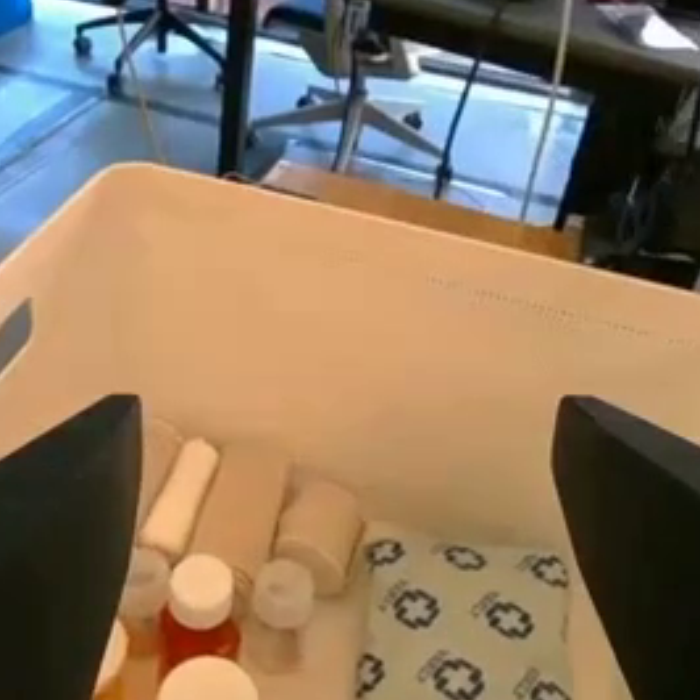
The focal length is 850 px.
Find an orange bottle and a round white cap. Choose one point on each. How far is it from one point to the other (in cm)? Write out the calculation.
Orange bottle: pixel (198, 630), depth ≈ 41.2 cm
Round white cap: pixel (280, 596), depth ≈ 46.5 cm
Difference across the image ≈ 4.2 cm
Depth difference = 46.5 − 41.2 = 5.3 cm
Straight-line distance = √(difference across the image² + depth difference²) = √(4.2² + 5.3²) = 6.8 cm
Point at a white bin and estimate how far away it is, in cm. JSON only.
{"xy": [332, 332], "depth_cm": 50.5}
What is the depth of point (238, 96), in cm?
241.4
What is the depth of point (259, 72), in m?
3.160
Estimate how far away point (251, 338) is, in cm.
52.4
